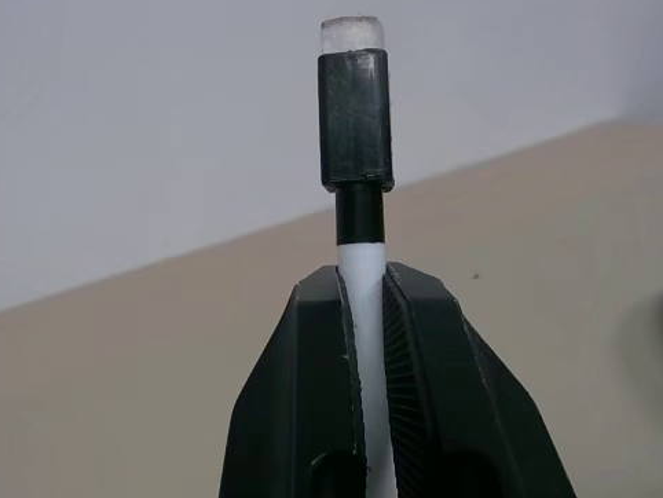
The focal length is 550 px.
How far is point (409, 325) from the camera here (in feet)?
0.24

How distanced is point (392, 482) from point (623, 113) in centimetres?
88.8

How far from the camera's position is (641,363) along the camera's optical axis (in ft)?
1.06

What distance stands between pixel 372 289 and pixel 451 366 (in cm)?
2.8

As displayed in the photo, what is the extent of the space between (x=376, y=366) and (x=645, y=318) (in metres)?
0.34

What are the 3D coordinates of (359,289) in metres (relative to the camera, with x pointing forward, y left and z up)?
(0.093, -0.005, -0.007)

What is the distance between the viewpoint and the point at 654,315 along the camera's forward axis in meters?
0.36

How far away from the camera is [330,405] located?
0.204 feet

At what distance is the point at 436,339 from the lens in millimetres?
71

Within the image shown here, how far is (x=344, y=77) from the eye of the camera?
97 millimetres

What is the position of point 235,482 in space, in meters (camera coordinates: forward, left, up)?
(0.058, 0.010, -0.025)

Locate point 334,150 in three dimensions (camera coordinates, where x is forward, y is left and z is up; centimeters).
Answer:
(9.7, -0.1, 1.8)

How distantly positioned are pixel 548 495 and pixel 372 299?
0.139 feet

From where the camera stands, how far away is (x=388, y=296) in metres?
0.09

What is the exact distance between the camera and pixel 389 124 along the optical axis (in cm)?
9.8

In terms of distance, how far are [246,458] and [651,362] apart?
0.33m

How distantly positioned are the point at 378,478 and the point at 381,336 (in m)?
0.02

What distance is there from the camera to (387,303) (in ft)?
0.29
